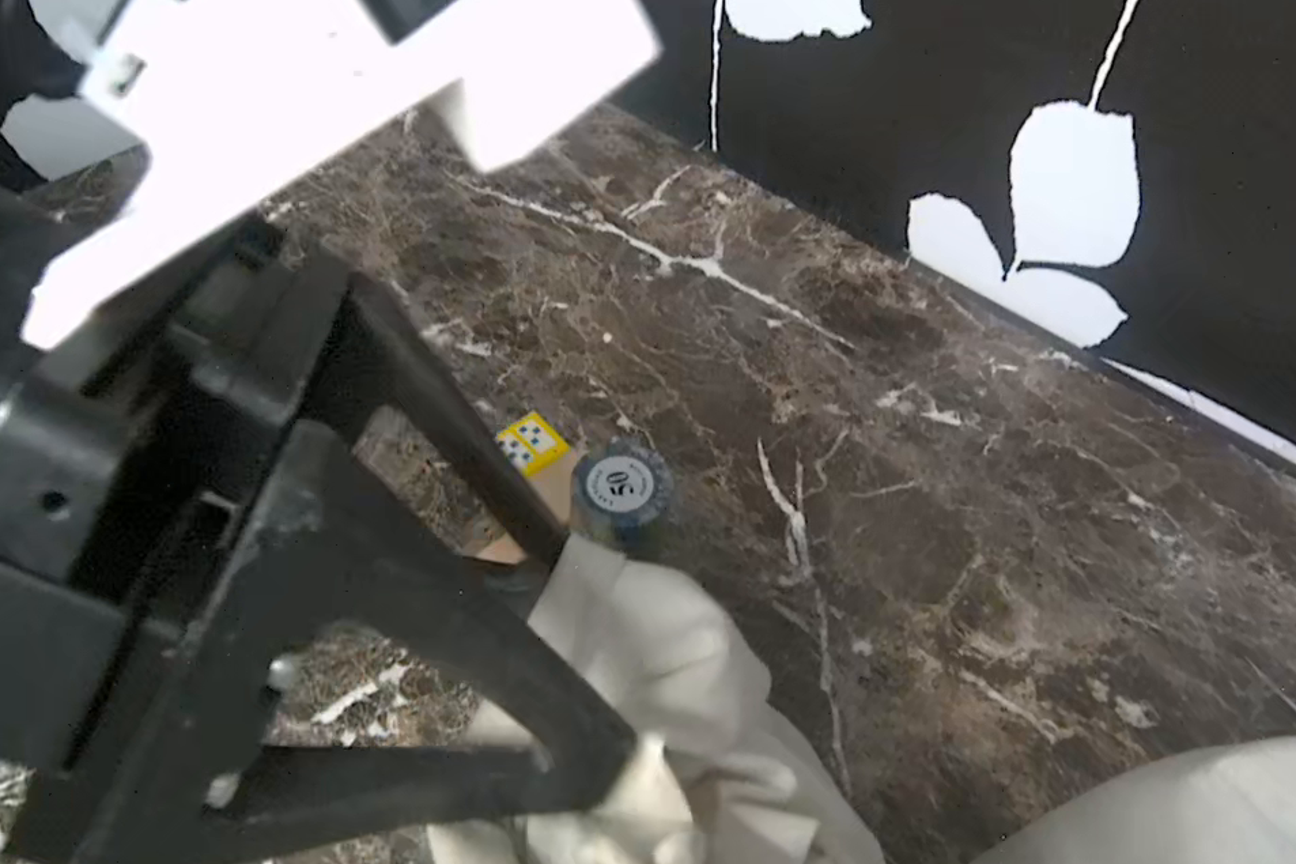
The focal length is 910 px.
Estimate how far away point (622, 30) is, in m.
0.114
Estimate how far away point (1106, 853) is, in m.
0.262
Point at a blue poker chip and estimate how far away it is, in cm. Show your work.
Position in the image: (623, 479)
Opposite edges: (574, 478), (669, 511)
Size in pixels = sqrt((669 - 574)^2 + (511 - 478)^2) = 101 px
Physical size ≈ 3.9 cm
Depth = focal length * physical size / size in pixels = 910 * 3.9 / 101 = 35.1 cm
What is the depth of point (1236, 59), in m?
0.418
